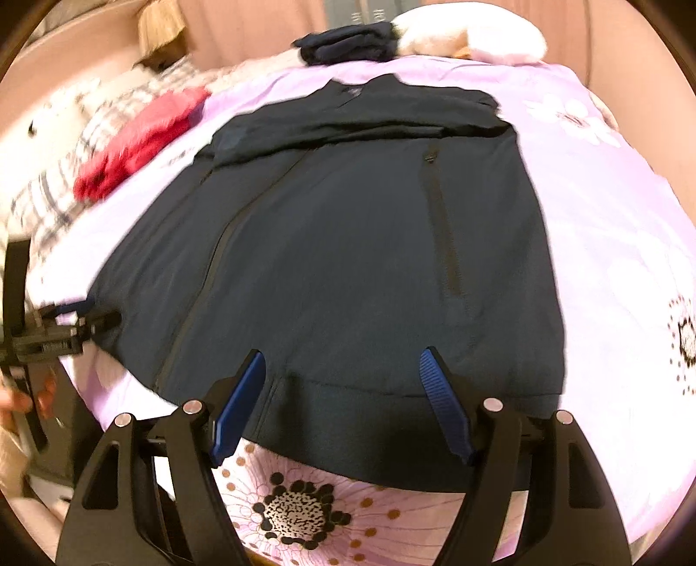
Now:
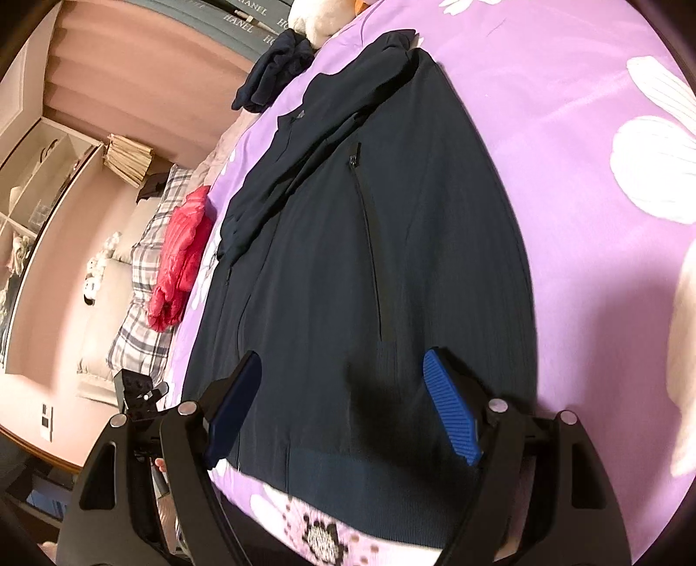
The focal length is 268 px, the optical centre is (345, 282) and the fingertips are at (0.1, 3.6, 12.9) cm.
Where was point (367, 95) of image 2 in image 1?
[458, 123]
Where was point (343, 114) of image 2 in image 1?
[429, 120]
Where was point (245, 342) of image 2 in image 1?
[236, 249]
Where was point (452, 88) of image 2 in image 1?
[525, 166]
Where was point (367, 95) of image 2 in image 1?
[459, 123]
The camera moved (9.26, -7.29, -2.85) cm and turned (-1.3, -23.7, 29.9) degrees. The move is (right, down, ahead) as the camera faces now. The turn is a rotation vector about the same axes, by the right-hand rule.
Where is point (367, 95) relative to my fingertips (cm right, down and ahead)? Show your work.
In image 1: (458, 123)
Lens distortion: large, but it mostly cancels out here
With the camera's turn undone = (458, 123) rotated by (1.3, 23.7, -29.9) degrees = (485, 1)
Disparity in x = 485 − 367 = 118 px
Pixels from centre = 485 − 345 = 140 px
Depth = (focal length × move right − pixels from centre × move ahead) / disparity = (268 × 9.26 − 140 × (-2.85)) / 118 = (2481.68 − (-399)) / 118 = 2880.68 / 118 = 24.4 cm
Right of the camera ≈ 2.5 cm
Down from the camera ≈ -20.7 cm
From the fingertips = (right, down, depth) − fingertips = (2.5, -20.7, 24.4) − (0.1, 3.6, 12.9) = (2.4, -24.3, 11.5) cm
Between the fingers? no
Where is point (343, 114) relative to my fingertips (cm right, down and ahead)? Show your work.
In image 1: (429, 120)
Lens distortion: large, but it mostly cancels out here
With the camera's turn undone = (429, 120) rotated by (1.3, 23.7, -29.9) degrees = (449, 28)
Disparity in x = 449 − 343 = 106 px
Pixels from centre = 449 − 345 = 104 px
Depth = (focal length × move right − pixels from centre × move ahead) / disparity = (268 × 9.26 − 104 × (-2.85)) / 106 = (2481.68 − (-296.4)) / 106 = 2778.08 / 106 = 26.2 cm
Right of the camera ≈ -0.2 cm
Down from the camera ≈ -19.0 cm
From the fingertips = (right, down, depth) − fingertips = (-0.2, -19.0, 26.2) − (0.1, 3.6, 12.9) = (-0.3, -22.6, 13.3) cm
Between the fingers? no
